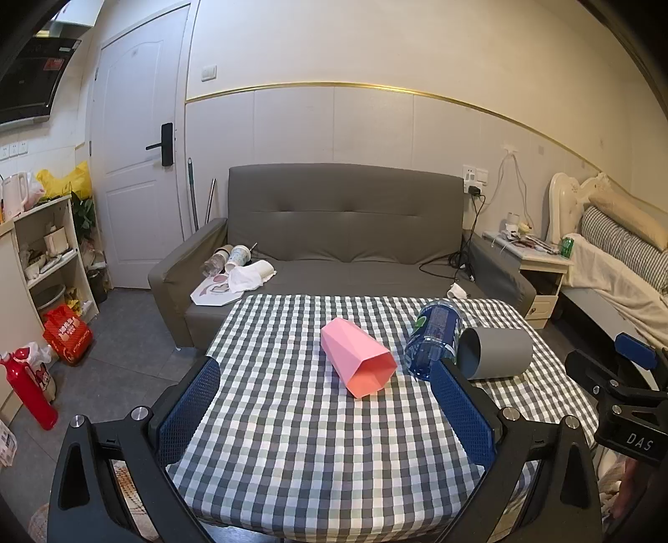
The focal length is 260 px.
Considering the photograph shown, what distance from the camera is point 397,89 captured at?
0.95m

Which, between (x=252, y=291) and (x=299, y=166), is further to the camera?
(x=299, y=166)

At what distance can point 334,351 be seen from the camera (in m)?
0.30

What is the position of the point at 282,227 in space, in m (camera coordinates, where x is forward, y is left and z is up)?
(1.158, 0.197, 0.274)

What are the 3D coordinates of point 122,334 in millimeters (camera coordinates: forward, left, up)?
(1082, 1120, -266)

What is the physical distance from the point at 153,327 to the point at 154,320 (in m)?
0.08

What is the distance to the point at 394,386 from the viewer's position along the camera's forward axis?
0.967ft

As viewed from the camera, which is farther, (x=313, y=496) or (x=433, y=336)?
(x=433, y=336)

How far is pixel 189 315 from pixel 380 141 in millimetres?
1126

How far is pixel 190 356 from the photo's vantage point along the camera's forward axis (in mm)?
1003

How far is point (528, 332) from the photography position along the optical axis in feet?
1.23

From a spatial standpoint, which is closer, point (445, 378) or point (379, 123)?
point (445, 378)

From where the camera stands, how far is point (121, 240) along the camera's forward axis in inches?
52.63

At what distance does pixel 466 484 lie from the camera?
0.16 metres

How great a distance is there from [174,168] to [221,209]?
38.8cm

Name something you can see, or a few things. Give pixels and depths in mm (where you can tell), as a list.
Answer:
- grey cup (497, 353): 260 mm
- checkered table (292, 439): 227 mm
- pink faceted cup (358, 362): 262 mm
- blue printed cup (434, 341): 274 mm
- grey sofa (342, 234): 1158 mm
- red bottle (27, 389)

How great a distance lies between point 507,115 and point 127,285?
2733 mm

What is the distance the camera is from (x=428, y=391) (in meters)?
0.28
